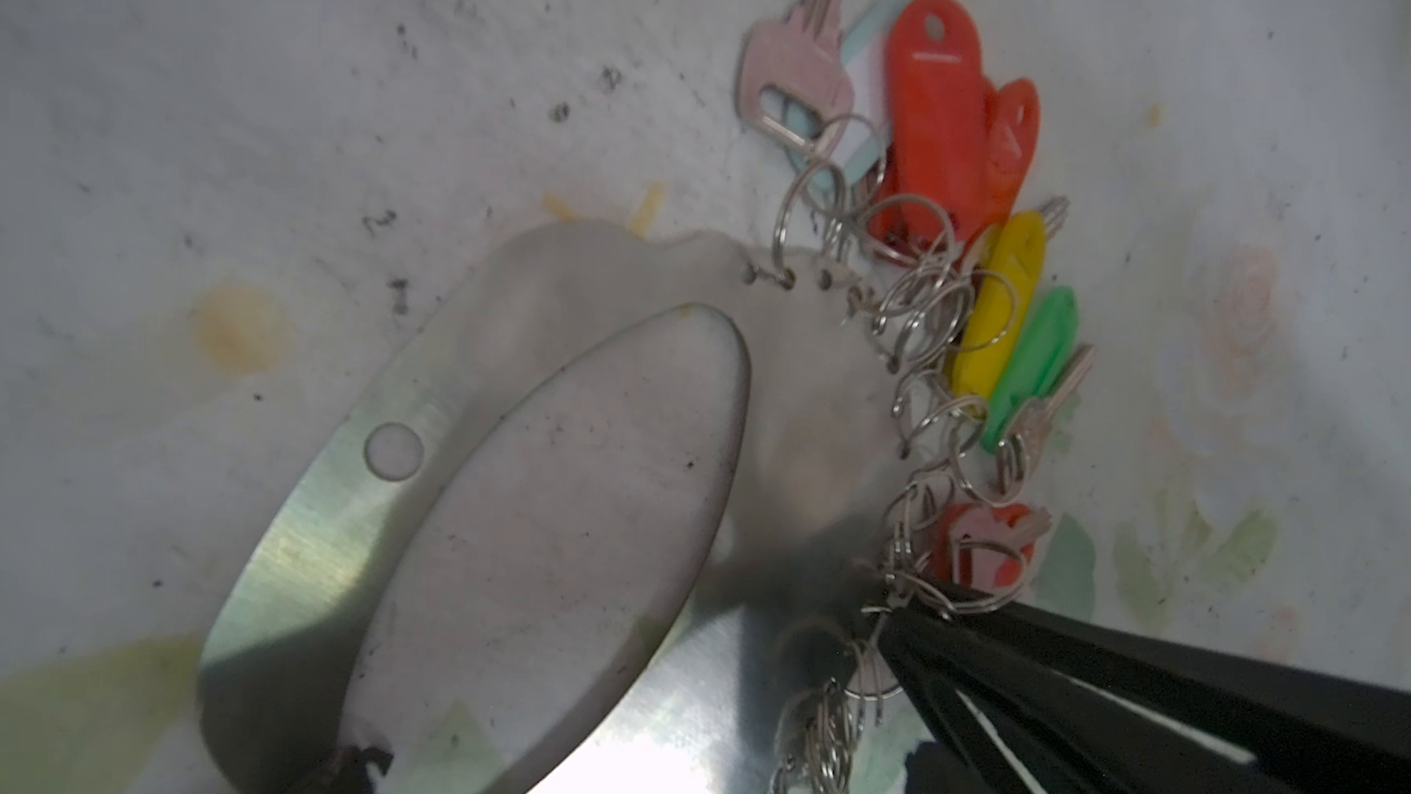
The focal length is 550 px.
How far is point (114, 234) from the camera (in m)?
0.076
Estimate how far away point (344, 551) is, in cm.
9.2
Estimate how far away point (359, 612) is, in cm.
9.4
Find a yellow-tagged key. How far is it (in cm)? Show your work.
Pixel: (1015, 263)
Edges: (972, 393), (1033, 211)
Apparent size = sqrt((1033 - 972)^2 + (393 - 211)^2) = 192 px
Real size: about 4.6 cm
Distance = focal length * real size / apparent size = 550 * 4.6 / 192 = 13.2 cm
